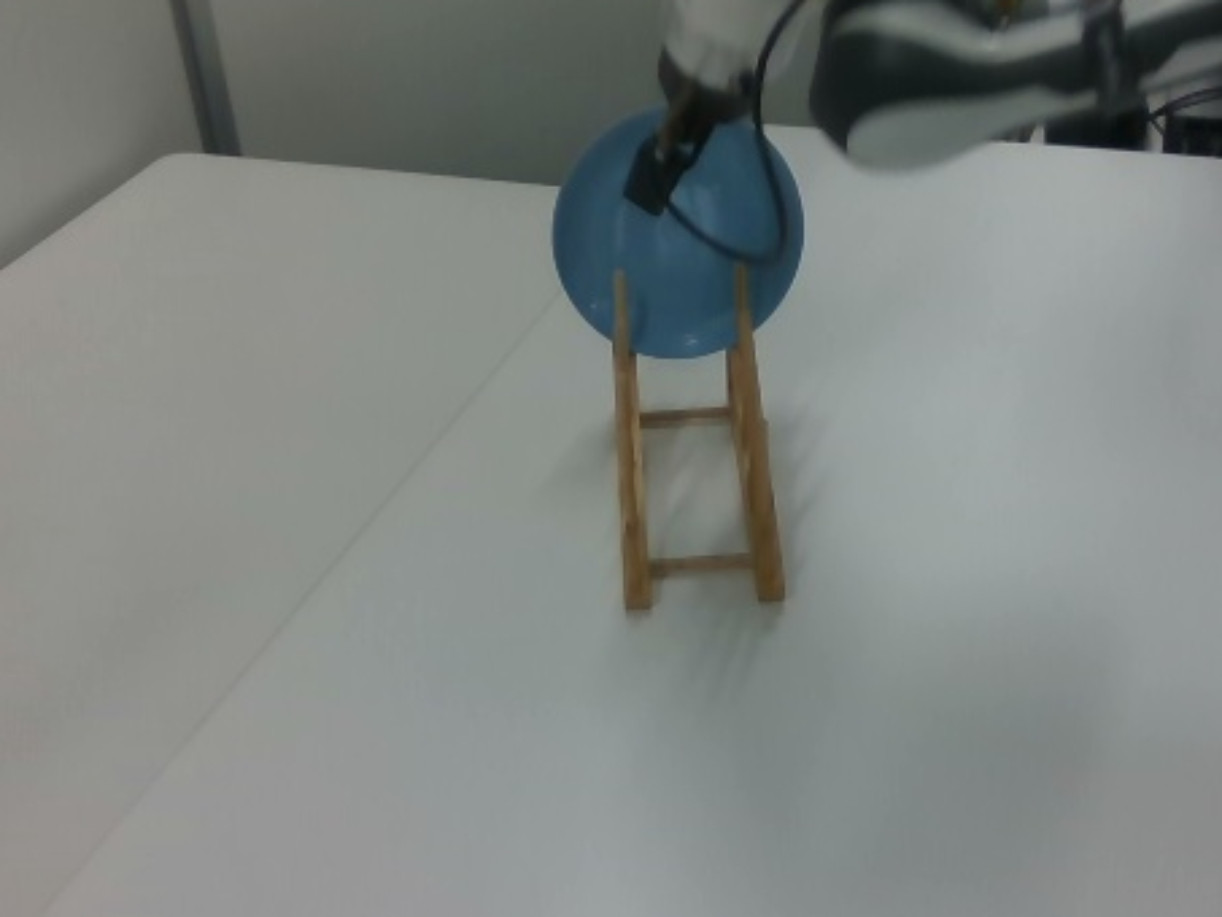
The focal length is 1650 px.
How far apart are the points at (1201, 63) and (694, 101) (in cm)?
32.5
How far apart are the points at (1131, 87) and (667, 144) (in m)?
0.320
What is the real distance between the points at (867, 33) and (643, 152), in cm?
23.0
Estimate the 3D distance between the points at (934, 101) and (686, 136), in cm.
24.8
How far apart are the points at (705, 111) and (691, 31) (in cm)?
8.6
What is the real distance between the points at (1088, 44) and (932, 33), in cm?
8.2
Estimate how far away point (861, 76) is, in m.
0.890
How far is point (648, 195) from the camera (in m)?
1.133
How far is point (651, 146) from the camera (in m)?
1.089
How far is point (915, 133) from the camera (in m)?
0.901
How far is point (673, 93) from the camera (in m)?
1.072
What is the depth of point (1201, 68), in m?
0.873
